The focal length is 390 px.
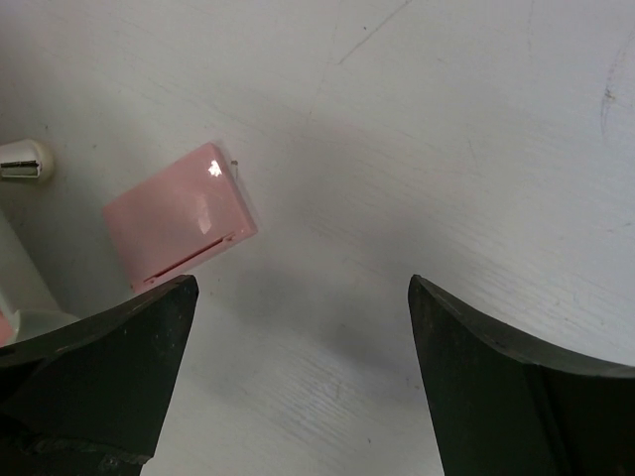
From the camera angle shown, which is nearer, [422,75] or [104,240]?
[422,75]

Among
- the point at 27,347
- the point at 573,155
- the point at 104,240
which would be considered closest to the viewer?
the point at 27,347

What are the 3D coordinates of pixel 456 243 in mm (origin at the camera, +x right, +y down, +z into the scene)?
(63, 0, 177)

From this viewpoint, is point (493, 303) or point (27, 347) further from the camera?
point (493, 303)

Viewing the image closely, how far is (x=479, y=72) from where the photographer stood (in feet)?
0.578

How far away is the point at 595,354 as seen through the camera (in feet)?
0.535

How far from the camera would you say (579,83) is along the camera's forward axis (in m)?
0.167

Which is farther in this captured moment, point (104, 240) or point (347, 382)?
point (104, 240)

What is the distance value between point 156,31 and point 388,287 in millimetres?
188

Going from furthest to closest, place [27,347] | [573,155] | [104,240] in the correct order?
[104,240], [573,155], [27,347]

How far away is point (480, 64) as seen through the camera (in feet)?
0.578

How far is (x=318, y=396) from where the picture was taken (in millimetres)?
189

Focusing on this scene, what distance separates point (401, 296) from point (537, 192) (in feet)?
0.247

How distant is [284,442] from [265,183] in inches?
5.10

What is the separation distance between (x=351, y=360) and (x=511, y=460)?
11.3 centimetres

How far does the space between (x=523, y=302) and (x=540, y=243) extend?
1.07 inches

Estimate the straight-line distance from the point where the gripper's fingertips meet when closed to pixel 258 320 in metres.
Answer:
0.057

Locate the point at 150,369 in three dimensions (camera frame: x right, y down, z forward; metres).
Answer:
(-0.048, 0.036, 0.110)

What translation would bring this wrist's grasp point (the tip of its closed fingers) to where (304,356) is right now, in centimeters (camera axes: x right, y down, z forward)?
(0.0, 3.9, 4.1)

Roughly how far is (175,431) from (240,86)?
0.185m

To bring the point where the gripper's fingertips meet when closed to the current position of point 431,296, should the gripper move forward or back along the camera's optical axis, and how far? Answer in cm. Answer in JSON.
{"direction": "back", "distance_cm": 2.5}

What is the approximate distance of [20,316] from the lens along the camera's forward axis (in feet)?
0.401

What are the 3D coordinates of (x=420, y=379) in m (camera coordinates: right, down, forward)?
(0.047, 0.063, 0.179)

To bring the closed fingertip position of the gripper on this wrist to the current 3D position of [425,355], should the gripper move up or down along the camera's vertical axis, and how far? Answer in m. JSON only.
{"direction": "down", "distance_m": 0.021}

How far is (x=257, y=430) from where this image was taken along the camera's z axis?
19.5 centimetres

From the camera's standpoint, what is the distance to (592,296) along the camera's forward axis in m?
0.164

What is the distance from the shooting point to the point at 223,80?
0.204 metres
